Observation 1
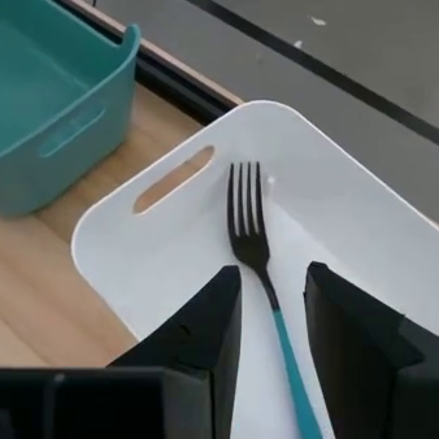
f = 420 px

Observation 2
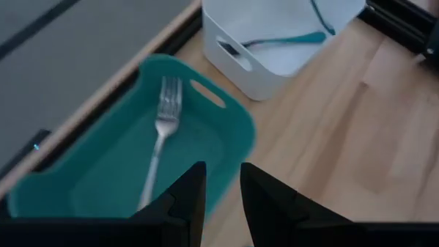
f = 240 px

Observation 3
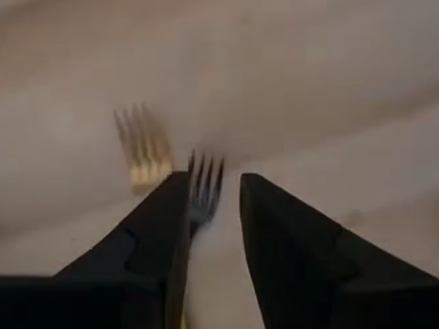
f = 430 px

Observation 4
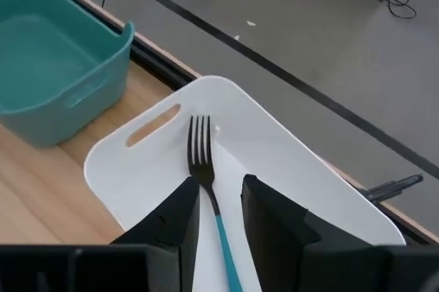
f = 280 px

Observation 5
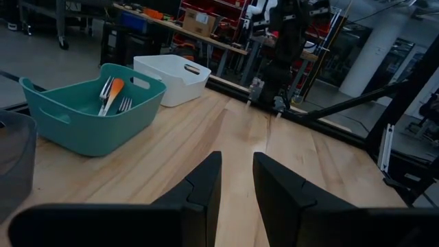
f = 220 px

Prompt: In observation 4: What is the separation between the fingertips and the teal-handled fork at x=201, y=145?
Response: Something like 6.4 inches.

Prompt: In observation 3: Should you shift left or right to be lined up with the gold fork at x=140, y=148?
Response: Left.

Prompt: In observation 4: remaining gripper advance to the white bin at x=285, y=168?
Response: The white bin at x=285, y=168: 4.6 inches.

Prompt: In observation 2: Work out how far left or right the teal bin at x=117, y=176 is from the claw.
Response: For the teal bin at x=117, y=176: 4.5 inches left.

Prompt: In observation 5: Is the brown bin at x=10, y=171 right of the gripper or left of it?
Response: Left, that's it.

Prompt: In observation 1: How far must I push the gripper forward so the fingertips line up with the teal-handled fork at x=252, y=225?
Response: 6.0 inches from the fingertips.

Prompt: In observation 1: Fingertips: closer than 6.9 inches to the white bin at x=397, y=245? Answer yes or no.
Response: Yes.

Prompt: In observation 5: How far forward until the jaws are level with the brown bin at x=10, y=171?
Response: Around 3.2 inches to go.

